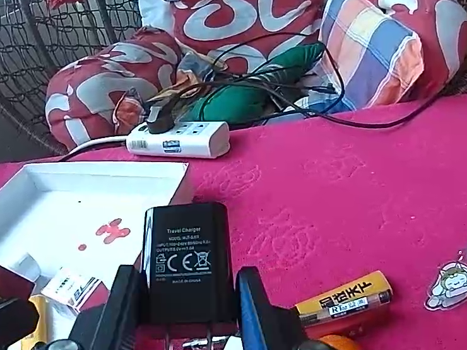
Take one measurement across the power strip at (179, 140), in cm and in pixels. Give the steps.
Physical span ~ 12.4 cm
Edges: (126, 140), (230, 140)
Span in pixels = 230 - 126 = 104 px
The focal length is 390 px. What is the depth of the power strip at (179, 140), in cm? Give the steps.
Depth = focal length * physical span / span in pixels = 390 * 12.4 / 104 = 46.5 cm
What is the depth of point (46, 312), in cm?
28.9
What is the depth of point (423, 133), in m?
0.34
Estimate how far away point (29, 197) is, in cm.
46.1
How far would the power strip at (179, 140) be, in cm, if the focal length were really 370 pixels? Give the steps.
Depth = focal length * physical span / span in pixels = 370 * 12.4 / 104 = 44.1 cm
